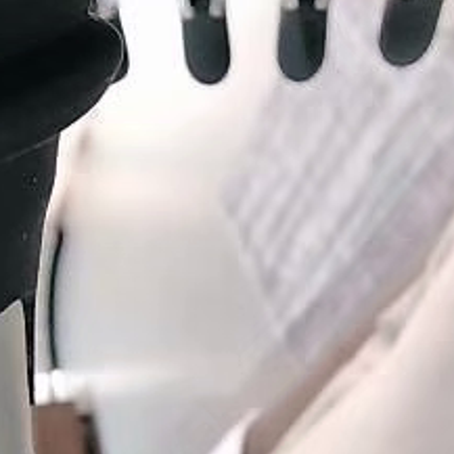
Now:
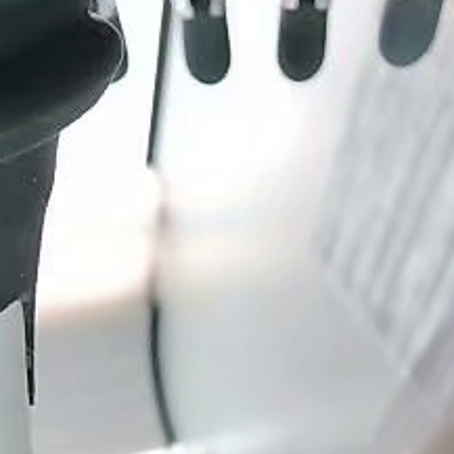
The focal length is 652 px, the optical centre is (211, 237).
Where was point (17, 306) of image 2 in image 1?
on the gripper
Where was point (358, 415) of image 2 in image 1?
[231, 367]
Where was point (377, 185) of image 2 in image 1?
[289, 150]
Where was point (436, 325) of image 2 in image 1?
[314, 294]
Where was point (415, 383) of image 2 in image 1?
[286, 346]
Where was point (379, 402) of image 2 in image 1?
[251, 358]
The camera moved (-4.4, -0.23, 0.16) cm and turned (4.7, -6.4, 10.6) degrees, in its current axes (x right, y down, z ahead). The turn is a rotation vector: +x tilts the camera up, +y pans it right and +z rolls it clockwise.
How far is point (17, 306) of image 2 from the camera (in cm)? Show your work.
Same point in image 1: it moves with the camera, so can't triangulate
Estimated depth ≈ 7.5 cm
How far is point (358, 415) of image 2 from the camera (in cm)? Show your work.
Same point in image 1: (231, 367)
Lens distortion: small
Corrected for the turn = (231, 367) rotated by (-4.7, 6.4, -10.6) degrees = (335, 412)
Shift in x = 335 - 358 = -23 px
Pixels from centre = 335 - 211 = 124 px
Depth = (focal length · move right - pixels from centre · move ahead) / shift = (652 · (-4.4) - 124 · 0.16) / (-23) = (-2868.8 - 19.84) / (-23) = -2888.64 / (-23) = 125.6 cm
